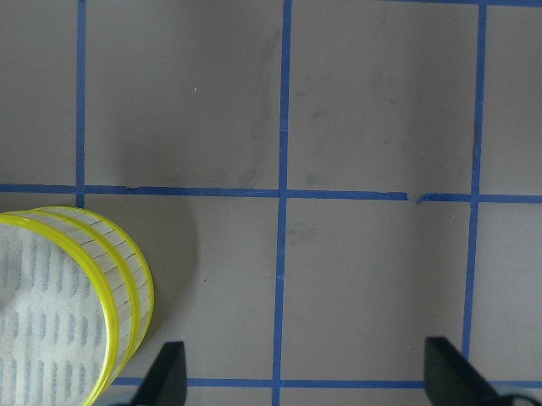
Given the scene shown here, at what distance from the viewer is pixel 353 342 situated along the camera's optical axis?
0.489m

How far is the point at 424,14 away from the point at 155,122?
347 millimetres

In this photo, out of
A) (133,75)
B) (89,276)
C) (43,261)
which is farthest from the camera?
(133,75)

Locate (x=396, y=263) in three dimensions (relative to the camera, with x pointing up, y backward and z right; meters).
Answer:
(-0.078, -0.485, 0.149)

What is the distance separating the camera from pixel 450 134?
47.7 centimetres

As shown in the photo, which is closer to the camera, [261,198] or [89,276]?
[89,276]

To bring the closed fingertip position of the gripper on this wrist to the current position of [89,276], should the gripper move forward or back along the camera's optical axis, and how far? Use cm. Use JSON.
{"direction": "forward", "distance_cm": 19.4}

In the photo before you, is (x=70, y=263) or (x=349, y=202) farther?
(x=349, y=202)

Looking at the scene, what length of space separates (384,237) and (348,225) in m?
0.048

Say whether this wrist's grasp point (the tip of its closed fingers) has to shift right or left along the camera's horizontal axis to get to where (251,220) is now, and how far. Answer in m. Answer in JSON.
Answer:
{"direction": "left", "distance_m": 0.041}

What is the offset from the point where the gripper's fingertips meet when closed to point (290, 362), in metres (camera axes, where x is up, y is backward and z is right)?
(-0.143, -0.329, 0.007)

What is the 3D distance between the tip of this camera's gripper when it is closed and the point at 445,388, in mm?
55

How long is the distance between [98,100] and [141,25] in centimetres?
10.2

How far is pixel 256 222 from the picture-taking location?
18.79 inches

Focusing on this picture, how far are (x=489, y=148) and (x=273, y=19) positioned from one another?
0.306 metres

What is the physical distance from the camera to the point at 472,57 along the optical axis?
472 mm

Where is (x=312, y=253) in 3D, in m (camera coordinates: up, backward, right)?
(-0.065, -0.481, 0.044)

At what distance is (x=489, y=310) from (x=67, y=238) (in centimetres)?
49.1

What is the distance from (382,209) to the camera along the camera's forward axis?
18.90 inches

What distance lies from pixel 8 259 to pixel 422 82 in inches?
19.39

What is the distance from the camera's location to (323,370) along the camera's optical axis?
0.490m

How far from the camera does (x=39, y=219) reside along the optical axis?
37.1 cm

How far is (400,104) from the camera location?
473 millimetres

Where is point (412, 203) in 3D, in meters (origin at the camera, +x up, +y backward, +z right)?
(-0.004, -0.481, 0.167)

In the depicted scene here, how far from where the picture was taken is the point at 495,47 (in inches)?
18.56

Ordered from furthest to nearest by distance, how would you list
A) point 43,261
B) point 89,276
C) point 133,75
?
1. point 133,75
2. point 43,261
3. point 89,276
